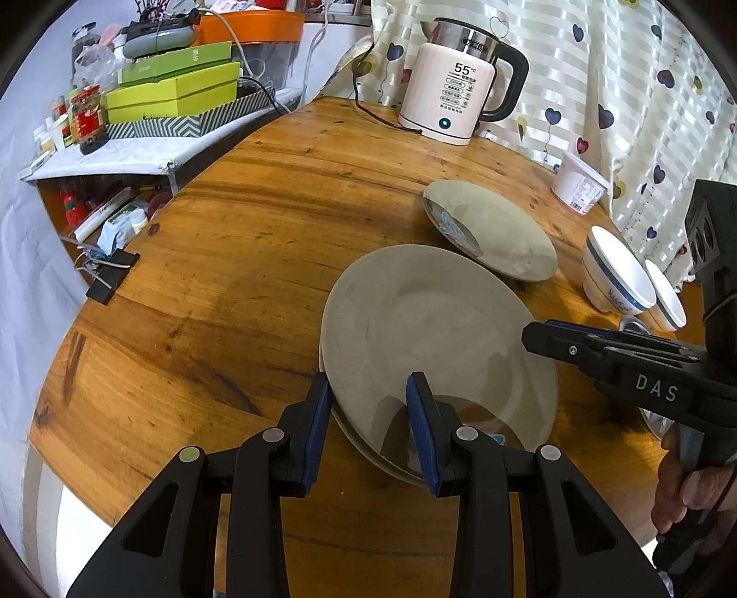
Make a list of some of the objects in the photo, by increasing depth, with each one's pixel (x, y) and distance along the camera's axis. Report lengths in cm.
striped box: [199, 125], 29.0 cm
white plastic cup: [577, 184], 36.3 cm

